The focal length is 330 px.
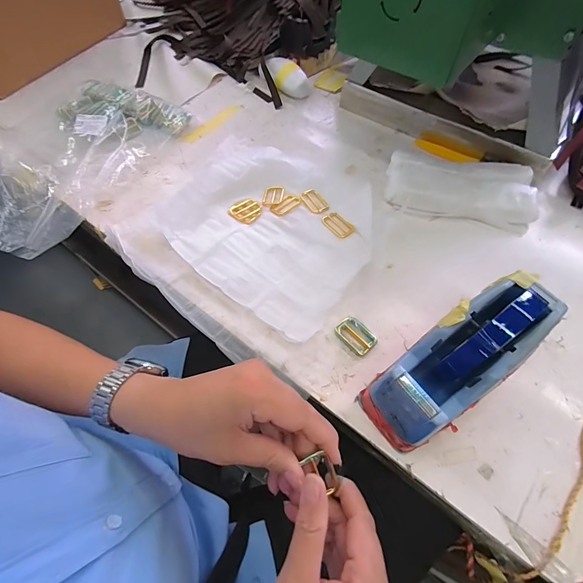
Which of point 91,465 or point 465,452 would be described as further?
point 465,452

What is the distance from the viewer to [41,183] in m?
0.533

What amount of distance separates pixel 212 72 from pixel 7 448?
736 millimetres

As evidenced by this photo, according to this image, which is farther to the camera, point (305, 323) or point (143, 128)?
point (143, 128)

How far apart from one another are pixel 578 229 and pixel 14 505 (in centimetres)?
68.5

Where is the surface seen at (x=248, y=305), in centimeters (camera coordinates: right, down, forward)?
(-5.3, 1.7, 41.2)

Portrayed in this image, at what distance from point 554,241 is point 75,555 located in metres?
0.622

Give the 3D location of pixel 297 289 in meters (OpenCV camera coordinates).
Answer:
(0.008, -0.003, 0.430)

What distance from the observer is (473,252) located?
18.83 inches

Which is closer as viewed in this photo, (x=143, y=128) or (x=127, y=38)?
(x=143, y=128)

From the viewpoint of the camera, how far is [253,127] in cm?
61.1

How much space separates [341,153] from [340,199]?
12.5 centimetres

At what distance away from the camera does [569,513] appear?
1.009ft

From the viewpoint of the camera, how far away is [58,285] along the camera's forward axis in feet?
4.463

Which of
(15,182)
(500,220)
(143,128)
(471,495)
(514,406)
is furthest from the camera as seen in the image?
(143,128)

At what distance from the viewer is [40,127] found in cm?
59.9

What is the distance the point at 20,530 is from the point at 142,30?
3.218 feet

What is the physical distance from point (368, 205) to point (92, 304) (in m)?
1.300

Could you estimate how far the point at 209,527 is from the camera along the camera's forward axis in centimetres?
36.5

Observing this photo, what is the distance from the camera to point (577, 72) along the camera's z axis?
1.415 feet

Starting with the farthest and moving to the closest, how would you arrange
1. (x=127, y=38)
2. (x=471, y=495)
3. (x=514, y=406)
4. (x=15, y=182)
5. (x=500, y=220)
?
(x=127, y=38)
(x=15, y=182)
(x=500, y=220)
(x=514, y=406)
(x=471, y=495)

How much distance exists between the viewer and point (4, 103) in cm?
63.2

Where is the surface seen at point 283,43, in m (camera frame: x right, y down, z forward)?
(-0.016, -0.490, 0.663)
